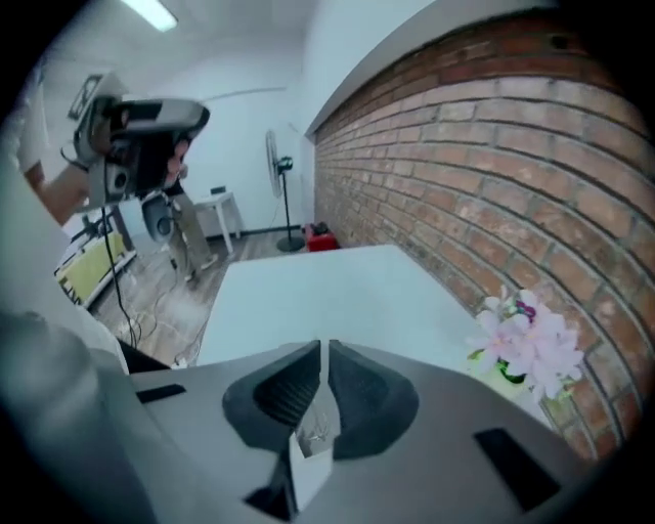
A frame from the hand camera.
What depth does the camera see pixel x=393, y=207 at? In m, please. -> 0.56 m
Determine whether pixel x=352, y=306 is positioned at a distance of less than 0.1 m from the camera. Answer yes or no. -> no
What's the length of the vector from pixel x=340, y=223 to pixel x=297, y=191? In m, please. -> 1.34 m
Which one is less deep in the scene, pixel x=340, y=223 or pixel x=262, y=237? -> pixel x=340, y=223
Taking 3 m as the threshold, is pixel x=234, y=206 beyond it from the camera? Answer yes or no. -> no
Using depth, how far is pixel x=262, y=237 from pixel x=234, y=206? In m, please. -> 0.65 m
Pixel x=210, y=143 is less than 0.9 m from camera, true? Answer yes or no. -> no
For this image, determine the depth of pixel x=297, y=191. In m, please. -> 2.16 m
